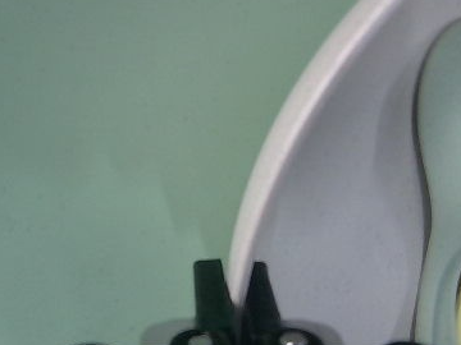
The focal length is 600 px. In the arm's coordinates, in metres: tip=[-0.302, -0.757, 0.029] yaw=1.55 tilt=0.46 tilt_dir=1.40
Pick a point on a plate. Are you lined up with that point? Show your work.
Plate: pixel (333, 214)
Going straight down, the gripper lands at: (186, 257)
Error right in the picture ≈ 0.034 m
Error up in the picture ≈ 0.018 m
Picture right, in the arm's axes = (cos(yaw), sin(yaw)) = (cos(1.55), sin(1.55)) = (0.021, 1.000)
Picture up, in the arm's axes = (-sin(yaw), cos(yaw)) = (-1.000, 0.021)
Move = error right · picture right + error up · picture up = 0.034 · (0.021, 1.000) + 0.018 · (-1.000, 0.021) = (-0.017, 0.034) m
Target = tip + move = (-0.302, -0.757) + (-0.017, 0.034) = (-0.319, -0.723) m
Distance to move = √((-0.017)² + 0.034²) = 0.038 m
Lined up (within 0.02 m)? 0.038 ≥ 0.02, so no
